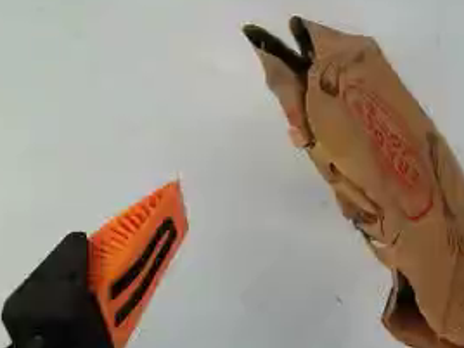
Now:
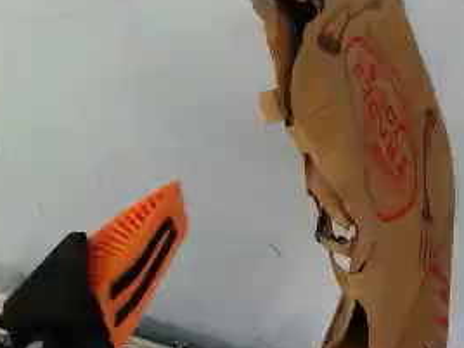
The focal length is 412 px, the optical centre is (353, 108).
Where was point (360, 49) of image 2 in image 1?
[356, 93]
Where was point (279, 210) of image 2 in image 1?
[329, 258]
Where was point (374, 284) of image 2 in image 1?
[410, 258]
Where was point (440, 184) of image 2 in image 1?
[455, 190]
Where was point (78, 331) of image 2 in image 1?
on the gripper
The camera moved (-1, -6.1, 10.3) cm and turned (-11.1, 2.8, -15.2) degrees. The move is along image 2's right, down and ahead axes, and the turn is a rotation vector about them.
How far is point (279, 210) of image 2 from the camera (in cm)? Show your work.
In image 1: (329, 258)
Lens distortion: small
Corrected for the turn = (329, 258) rotated by (11.1, -2.8, 15.2) degrees = (284, 161)
Shift in y = 161 - 210 = -49 px
Pixels from centre = 161 - 108 = 53 px
Depth = (focal length * move down - pixels from centre * move ahead) / shift = (412 * (-6.1) - 53 * 10.3) / (-49) = (-2513.2 - 545.9) / (-49) = -3059.1 / (-49) = 62.4 cm
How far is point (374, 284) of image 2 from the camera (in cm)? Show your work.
In image 1: (410, 258)
Lens distortion: small
Corrected for the turn = (410, 258) rotated by (11.1, -2.8, 15.2) degrees = (359, 179)
Shift in y = 179 - 284 = -105 px
Pixels from centre = 179 - 108 = 71 px
Depth = (focal length * move down - pixels from centre * move ahead) / shift = (412 * (-6.1) - 71 * 10.3) / (-105) = (-2513.2 - 731.3) / (-105) = -3244.5 / (-105) = 30.9 cm
